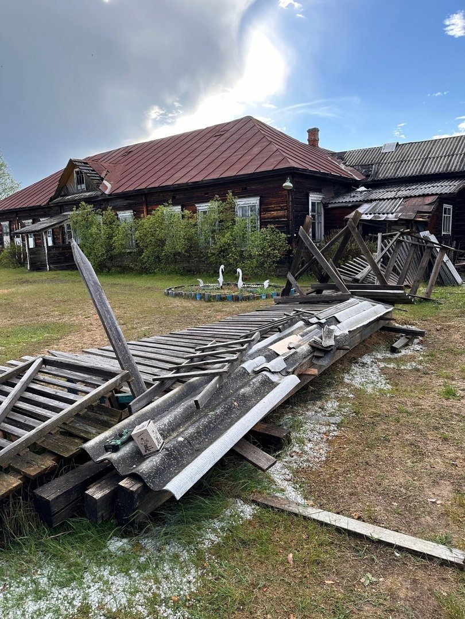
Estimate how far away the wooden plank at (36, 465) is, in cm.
269.1
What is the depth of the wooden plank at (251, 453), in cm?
301.4
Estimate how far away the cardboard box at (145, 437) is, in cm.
254.9
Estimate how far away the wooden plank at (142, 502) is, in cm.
243.4
